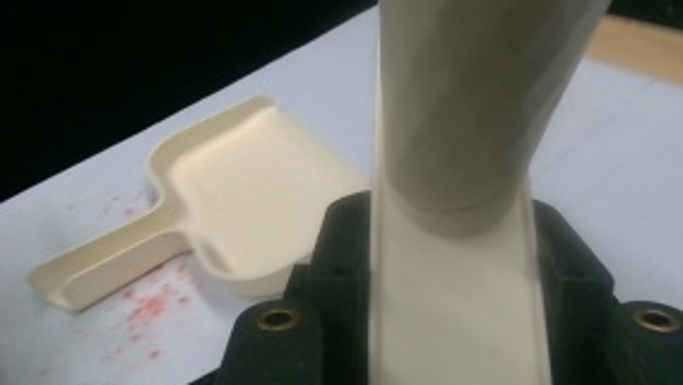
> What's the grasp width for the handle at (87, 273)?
Roughly 0.029 m
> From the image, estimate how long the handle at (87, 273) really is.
Roughly 0.081 m
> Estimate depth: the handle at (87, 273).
Roughly 0.268 m
